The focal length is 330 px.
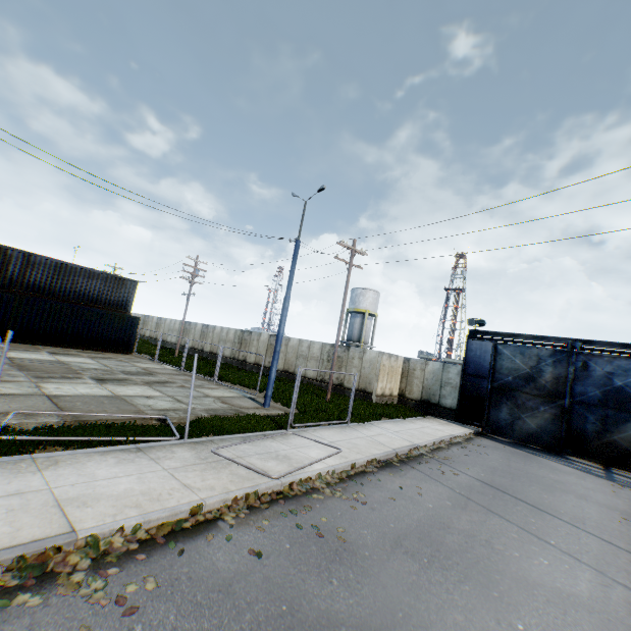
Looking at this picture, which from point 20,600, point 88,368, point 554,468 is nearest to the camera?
point 20,600

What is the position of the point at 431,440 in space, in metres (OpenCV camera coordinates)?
(4.92, 5.36, 13.79)

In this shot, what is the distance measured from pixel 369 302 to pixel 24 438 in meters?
40.3

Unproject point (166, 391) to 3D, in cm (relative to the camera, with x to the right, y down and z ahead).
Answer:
(-634, 330, 1383)

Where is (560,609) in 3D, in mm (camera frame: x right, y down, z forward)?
(3544, 4270, 4710)

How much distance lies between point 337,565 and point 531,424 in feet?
60.8

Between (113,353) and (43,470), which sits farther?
(113,353)

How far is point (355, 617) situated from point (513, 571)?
3.34m

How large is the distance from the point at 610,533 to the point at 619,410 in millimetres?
12071

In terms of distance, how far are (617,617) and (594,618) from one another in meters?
0.45

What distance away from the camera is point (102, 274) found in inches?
1006

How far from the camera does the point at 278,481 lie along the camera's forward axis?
6.83 meters

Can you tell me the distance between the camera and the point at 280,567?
450cm

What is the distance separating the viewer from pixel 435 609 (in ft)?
13.9

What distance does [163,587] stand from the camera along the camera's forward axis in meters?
3.77

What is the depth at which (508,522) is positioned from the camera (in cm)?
740

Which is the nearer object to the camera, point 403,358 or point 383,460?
point 383,460

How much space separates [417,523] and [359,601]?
2.89 metres

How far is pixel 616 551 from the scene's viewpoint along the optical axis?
6.91m

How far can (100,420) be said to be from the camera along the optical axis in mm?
8700

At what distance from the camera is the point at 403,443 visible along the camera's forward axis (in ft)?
40.3

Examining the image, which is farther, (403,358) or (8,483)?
(403,358)

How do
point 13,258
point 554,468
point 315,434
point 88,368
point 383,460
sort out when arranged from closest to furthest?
point 383,460
point 315,434
point 554,468
point 88,368
point 13,258
